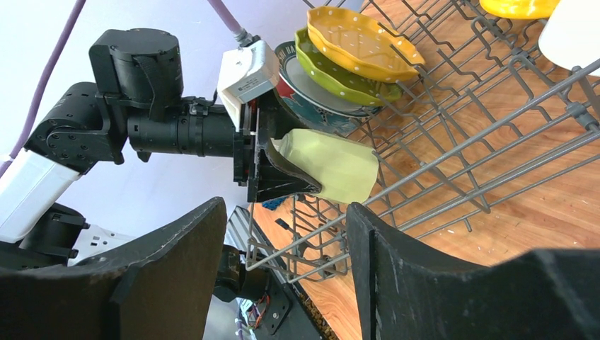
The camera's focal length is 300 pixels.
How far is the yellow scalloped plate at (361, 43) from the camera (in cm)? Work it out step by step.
True size ≈ 17.7 cm
Edges: (307, 17), (413, 70)
Apparent size = √((413 − 307)² + (70 − 17)²) = 119 px
Distance from the camera = focal length × true size / apparent size = 300 × 17.7 / 119 = 44.6 cm
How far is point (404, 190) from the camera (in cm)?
45.2
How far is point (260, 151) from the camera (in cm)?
27.3
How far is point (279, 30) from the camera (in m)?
0.777
